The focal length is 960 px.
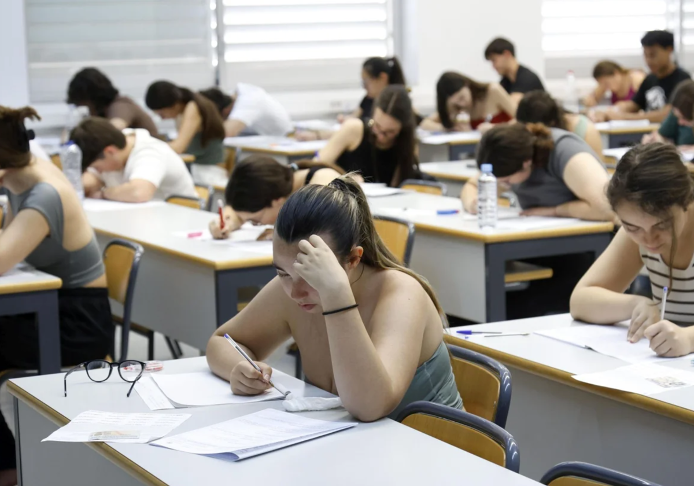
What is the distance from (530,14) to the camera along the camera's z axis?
9.31 meters

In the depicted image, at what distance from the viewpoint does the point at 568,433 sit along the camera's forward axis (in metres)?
2.16

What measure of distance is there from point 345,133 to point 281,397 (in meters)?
3.36

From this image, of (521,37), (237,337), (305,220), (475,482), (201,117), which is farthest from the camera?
(521,37)

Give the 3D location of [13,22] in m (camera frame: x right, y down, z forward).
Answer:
(-2.57, -1.69, 7.41)

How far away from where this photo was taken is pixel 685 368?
6.78 ft

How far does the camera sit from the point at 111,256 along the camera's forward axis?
3.41 meters

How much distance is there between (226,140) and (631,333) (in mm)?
5657

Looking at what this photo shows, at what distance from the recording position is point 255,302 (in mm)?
2102

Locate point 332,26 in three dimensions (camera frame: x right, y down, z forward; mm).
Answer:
(-129, -1961, 8742)

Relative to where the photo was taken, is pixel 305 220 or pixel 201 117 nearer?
pixel 305 220

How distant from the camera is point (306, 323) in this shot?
202cm

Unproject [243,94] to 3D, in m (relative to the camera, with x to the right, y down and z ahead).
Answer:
(-0.82, -1.18, 7.69)

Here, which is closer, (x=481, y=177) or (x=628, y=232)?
(x=628, y=232)

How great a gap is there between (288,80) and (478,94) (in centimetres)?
195

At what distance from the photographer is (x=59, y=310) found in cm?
326

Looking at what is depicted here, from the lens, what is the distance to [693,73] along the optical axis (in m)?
10.4

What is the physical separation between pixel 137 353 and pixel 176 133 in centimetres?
346

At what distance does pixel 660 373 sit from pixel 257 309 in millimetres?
868

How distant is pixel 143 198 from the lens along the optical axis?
4793 millimetres

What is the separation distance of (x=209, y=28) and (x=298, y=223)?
6860mm

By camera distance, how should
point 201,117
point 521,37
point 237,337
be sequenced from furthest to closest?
point 521,37
point 201,117
point 237,337

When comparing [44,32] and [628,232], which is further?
[44,32]
